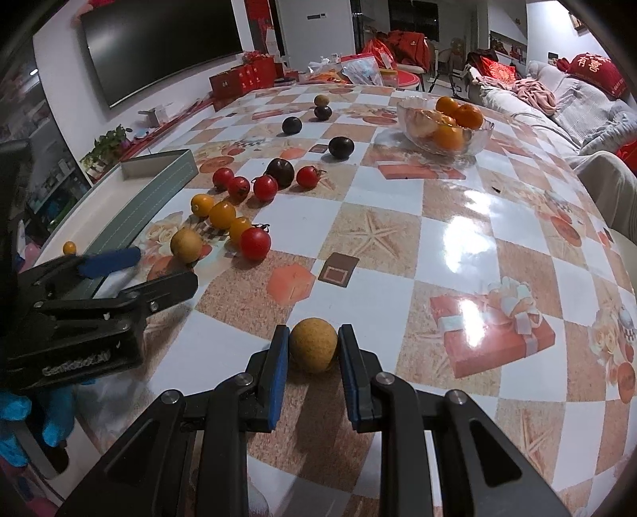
the tan round fruit @ <313, 336> vs the red tomato @ <255, 239> nearer camera - the tan round fruit
the tan round fruit @ <313, 336> grip opening - 2 cm
